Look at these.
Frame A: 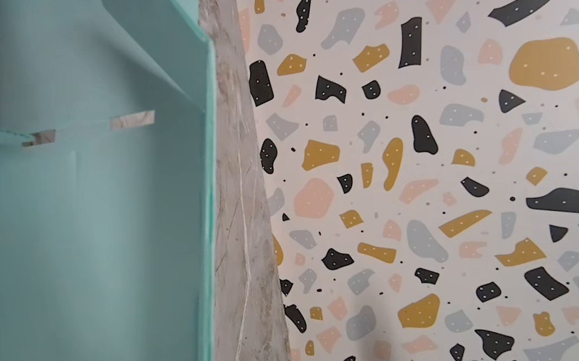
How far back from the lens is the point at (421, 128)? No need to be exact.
52 cm
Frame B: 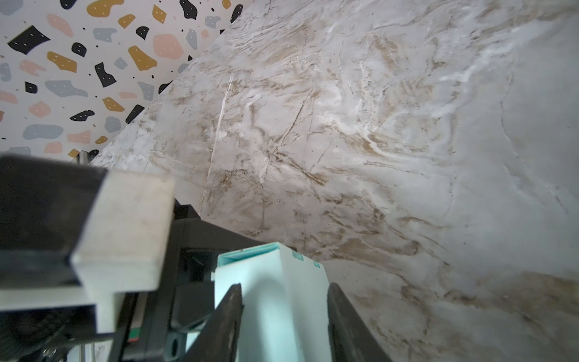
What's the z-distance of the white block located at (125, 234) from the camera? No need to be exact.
6 cm
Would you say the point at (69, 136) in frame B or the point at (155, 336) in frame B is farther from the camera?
the point at (69, 136) in frame B
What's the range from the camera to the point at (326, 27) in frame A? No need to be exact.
51 cm
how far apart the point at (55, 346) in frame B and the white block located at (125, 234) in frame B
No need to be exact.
13 cm
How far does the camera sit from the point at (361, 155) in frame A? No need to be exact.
54 cm
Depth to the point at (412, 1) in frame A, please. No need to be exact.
49 cm
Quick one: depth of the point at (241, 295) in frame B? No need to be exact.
9 cm
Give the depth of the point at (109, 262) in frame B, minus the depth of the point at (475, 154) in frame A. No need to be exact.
-46 cm
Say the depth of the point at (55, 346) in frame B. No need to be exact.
12 cm
